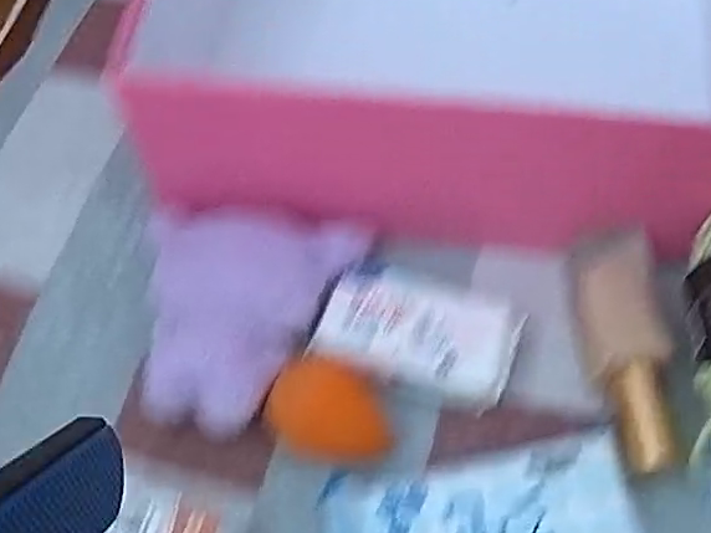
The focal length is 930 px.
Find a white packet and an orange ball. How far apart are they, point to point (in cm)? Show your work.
White packet: pixel (419, 331), depth ≈ 39.8 cm
Orange ball: pixel (332, 408), depth ≈ 36.8 cm
Gap across the image ≈ 4.5 cm
Depth gap = 39.8 - 36.8 = 3.0 cm
Total distance = √(gap across the image² + depth gap²) = √(4.5² + 3.0²) = 5.4 cm
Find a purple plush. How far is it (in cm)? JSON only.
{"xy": [230, 321], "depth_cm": 38.6}
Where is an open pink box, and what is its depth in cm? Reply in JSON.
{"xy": [463, 152], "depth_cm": 37.8}
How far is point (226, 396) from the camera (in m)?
0.370
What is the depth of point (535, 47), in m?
0.507
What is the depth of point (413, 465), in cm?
38.4
